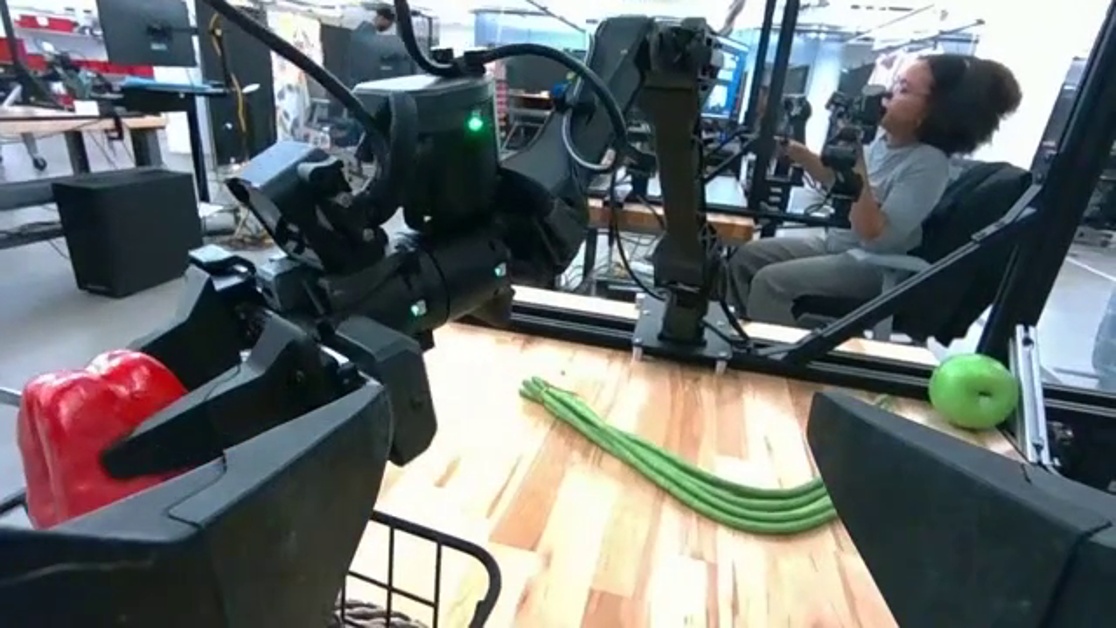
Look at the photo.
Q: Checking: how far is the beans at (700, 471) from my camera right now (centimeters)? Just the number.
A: 49.6
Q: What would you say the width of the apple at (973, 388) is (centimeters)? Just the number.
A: 8.7
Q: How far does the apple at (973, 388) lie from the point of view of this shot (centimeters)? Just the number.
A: 59.2
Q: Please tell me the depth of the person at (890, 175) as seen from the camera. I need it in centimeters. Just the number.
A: 167.9
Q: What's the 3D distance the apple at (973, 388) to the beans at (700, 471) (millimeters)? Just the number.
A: 335
